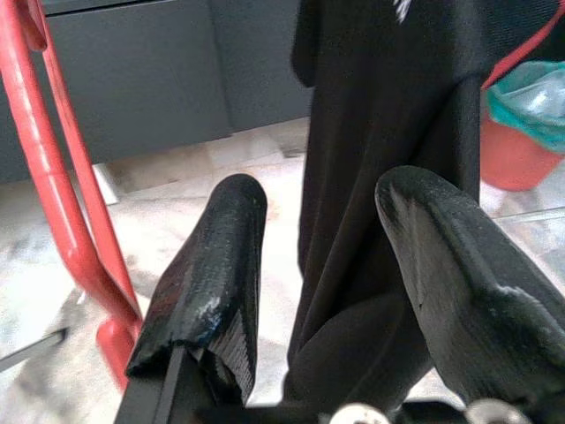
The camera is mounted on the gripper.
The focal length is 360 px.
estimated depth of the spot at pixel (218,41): 68.0 cm.
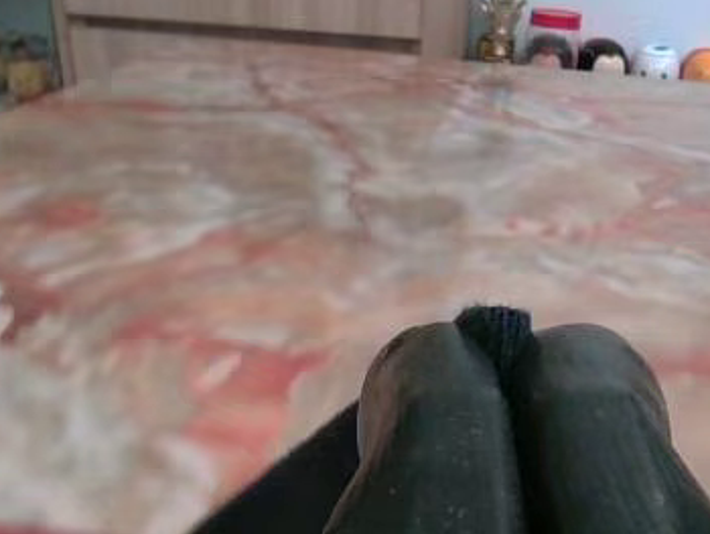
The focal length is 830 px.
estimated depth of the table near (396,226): 51.1 cm.
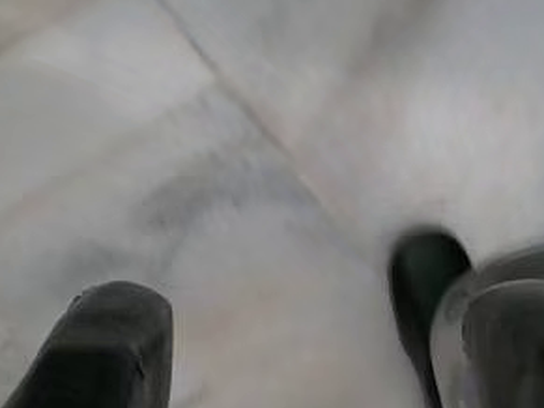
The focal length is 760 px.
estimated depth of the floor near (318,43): 62.8 cm.
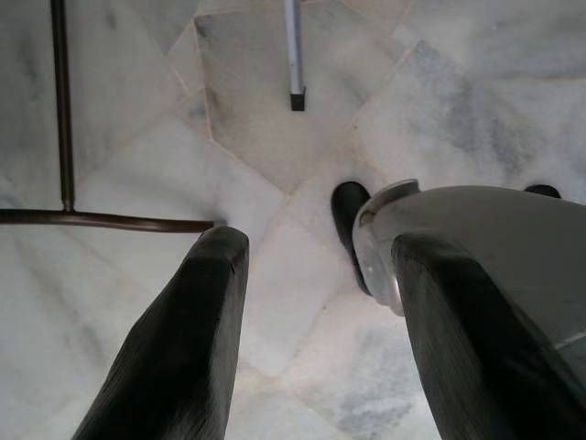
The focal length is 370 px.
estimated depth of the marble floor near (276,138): 61.9 cm.
